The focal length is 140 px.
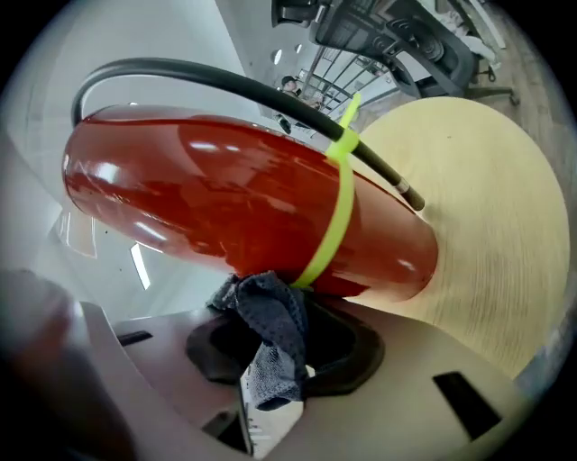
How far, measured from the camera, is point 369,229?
0.314 ft

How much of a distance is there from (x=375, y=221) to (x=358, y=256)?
3.1cm

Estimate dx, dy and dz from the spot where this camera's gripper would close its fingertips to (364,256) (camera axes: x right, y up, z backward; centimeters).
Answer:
(6.8, 3.2, 1.0)

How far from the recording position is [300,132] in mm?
4129

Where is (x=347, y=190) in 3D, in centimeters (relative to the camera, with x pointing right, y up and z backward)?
(4.4, 2.7, -9.1)

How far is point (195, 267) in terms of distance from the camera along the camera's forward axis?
424.8cm

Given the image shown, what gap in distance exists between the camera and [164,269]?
3.279 meters

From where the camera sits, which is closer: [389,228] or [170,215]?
[170,215]

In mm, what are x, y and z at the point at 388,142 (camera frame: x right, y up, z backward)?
(234, 198, -238)

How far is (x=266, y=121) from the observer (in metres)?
4.012

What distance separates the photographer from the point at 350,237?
9.2 centimetres

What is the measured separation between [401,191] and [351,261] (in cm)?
11.6

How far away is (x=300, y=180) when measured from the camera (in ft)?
0.271

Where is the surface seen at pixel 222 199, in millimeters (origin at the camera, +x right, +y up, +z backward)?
(-38, 17, -76)

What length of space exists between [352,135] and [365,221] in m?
0.073

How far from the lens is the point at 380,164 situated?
111mm

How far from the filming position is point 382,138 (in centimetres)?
25.7

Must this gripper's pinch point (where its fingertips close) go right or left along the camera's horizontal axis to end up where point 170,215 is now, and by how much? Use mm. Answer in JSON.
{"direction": "left", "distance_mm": 69}

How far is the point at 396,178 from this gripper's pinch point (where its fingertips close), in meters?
0.167

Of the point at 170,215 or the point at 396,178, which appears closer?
the point at 170,215

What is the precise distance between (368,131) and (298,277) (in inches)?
17.77

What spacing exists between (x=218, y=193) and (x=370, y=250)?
0.379ft
